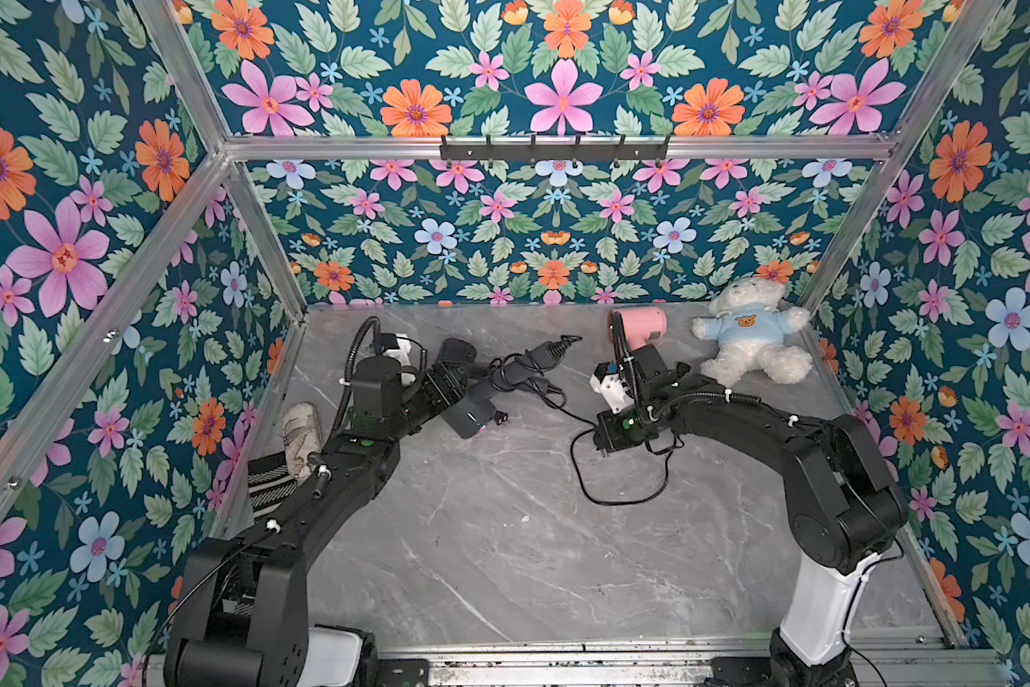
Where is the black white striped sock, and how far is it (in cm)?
(262, 470), 96.2 cm
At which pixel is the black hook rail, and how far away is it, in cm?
(489, 152), 93.4 cm
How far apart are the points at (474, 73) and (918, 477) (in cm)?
102.4
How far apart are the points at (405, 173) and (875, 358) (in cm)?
97.4
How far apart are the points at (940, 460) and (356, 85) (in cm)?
115.2
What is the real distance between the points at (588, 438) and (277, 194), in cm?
76.9
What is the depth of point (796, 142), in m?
0.96
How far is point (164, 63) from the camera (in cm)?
82.1
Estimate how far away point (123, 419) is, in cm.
75.8
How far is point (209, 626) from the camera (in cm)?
44.7
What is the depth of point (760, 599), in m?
0.83
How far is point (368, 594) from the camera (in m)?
0.84
